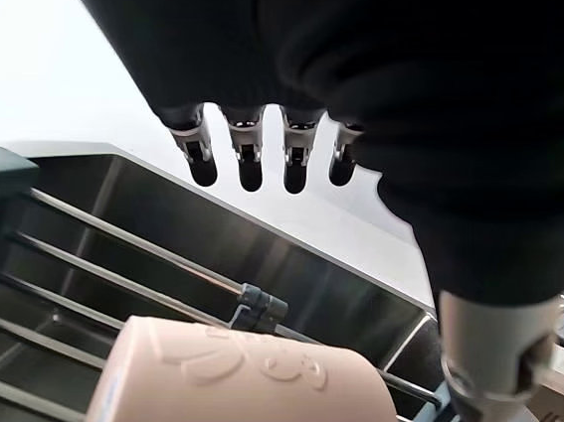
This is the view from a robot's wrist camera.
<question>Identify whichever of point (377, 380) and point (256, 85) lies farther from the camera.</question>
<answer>point (377, 380)</answer>
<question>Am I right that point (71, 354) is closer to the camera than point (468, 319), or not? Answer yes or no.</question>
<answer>no</answer>
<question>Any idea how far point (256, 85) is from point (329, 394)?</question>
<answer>11 cm</answer>
